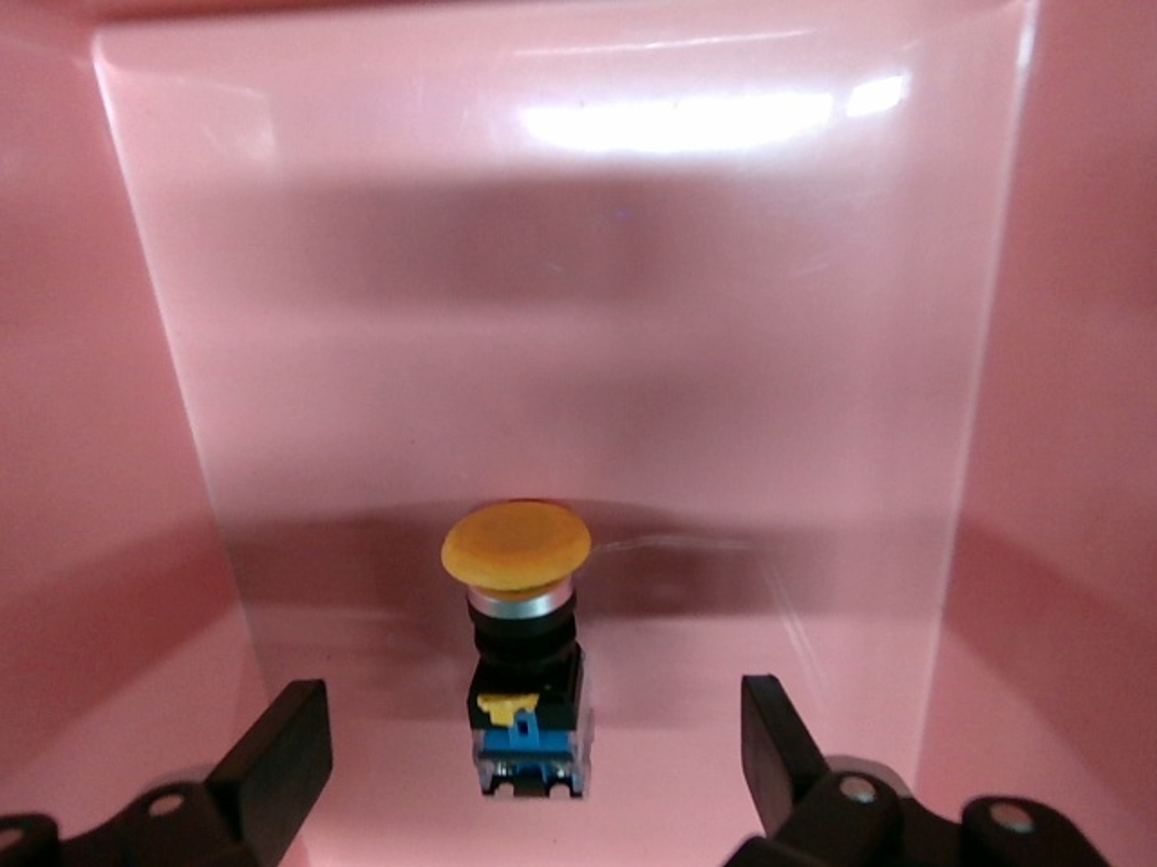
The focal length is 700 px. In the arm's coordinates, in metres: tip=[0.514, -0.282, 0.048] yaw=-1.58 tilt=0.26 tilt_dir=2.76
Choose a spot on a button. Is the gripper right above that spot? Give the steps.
Button: at (521, 636)
Going straight down, the gripper lands at: (547, 639)
Offset right in the image ~ -0.006 m
Offset up in the image ~ 0.002 m
Image right, in the arm's axes = (cos(yaw), sin(yaw)) = (cos(-1.58), sin(-1.58)) = (-0.009, -1.000)
Image up, in the arm's axes = (-sin(yaw), cos(yaw)) = (1.000, -0.009)
Move = offset right * image right + offset up * image up = -0.006 * (-0.009, -1.000) + 0.002 * (1.000, -0.009) = (0.002, 0.006) m
Target = tip + move = (0.514, -0.282) + (0.002, 0.006) = (0.516, -0.276) m
Length of the move = sqrt(0.002**2 + 0.006**2) = 0.006 m
Lined up (within 0.02 m)? 0.006 < 0.02, so yes
